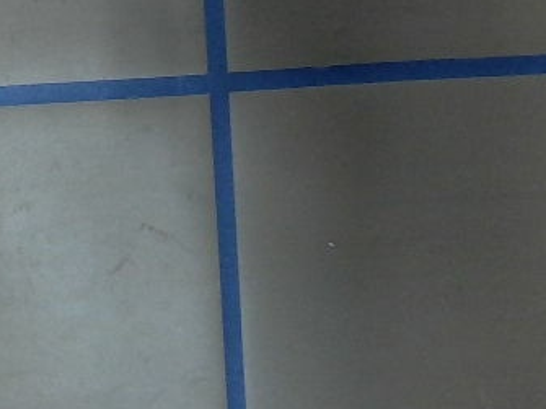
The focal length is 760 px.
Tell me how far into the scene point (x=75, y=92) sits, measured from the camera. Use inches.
Approx. 14.3 inches.
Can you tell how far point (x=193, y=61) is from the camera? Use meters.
Approx. 0.368 meters.
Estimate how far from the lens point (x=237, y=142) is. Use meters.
Approx. 0.382 meters.
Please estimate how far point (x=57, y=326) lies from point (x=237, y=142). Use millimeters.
Approx. 135 millimeters.
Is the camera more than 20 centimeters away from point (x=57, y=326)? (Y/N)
Y.
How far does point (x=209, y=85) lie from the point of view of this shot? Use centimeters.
Approx. 37.2 centimeters.
